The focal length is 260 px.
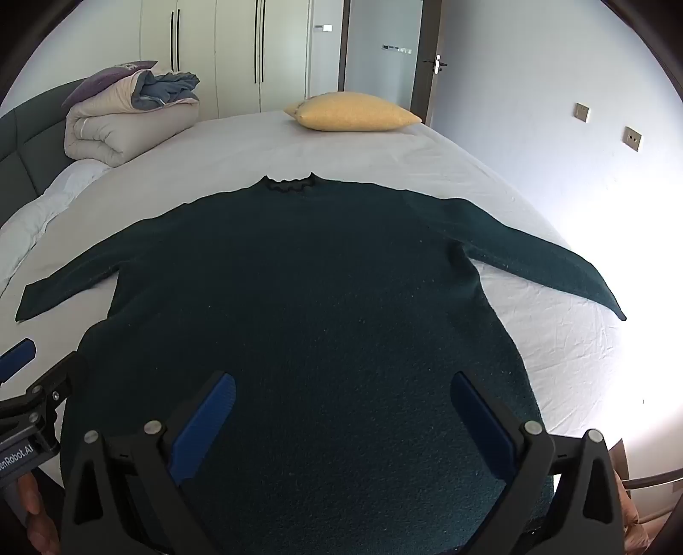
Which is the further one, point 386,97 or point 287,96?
point 386,97

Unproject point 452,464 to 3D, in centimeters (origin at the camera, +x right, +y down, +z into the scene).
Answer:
(7.3, 11.4, 13.8)

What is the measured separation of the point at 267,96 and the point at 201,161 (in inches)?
74.75

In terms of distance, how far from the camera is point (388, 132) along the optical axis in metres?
0.721

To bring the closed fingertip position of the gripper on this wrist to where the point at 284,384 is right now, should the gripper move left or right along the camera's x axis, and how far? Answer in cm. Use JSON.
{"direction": "left", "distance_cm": 4.4}

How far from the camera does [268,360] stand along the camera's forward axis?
7.68 inches

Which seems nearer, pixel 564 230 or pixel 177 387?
pixel 177 387

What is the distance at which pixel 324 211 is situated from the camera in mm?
347

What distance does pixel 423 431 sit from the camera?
0.155m

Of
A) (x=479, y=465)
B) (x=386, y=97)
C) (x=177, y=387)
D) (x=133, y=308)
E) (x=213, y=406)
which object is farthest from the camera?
(x=386, y=97)

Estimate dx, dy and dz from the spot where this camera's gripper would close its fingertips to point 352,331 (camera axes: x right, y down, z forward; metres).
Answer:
(0.007, -0.006, 0.085)

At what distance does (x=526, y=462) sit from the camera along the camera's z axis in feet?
0.160

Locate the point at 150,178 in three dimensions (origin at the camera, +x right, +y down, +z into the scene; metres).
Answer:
(-0.531, -0.322, 0.532)

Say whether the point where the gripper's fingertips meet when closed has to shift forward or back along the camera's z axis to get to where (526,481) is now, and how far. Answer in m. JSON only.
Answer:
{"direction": "back", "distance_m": 0.087}

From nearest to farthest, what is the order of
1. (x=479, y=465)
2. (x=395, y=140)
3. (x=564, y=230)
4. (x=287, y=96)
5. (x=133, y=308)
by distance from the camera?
1. (x=479, y=465)
2. (x=133, y=308)
3. (x=395, y=140)
4. (x=564, y=230)
5. (x=287, y=96)

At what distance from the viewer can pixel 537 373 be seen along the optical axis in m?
0.179

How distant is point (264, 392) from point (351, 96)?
0.850 meters

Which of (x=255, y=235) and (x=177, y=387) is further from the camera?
(x=255, y=235)

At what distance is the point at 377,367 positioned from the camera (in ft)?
0.631

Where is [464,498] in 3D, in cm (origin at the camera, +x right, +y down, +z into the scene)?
(8.1, 13.6, 12.2)

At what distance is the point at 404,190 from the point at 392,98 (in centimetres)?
356.1

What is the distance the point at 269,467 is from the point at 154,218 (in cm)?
44.2

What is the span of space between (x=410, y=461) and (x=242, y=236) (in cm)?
29.8

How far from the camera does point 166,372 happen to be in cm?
18.0

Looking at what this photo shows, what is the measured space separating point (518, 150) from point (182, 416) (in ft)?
6.919

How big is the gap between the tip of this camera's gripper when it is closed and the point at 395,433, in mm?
71

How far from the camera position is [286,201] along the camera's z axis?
0.375 meters
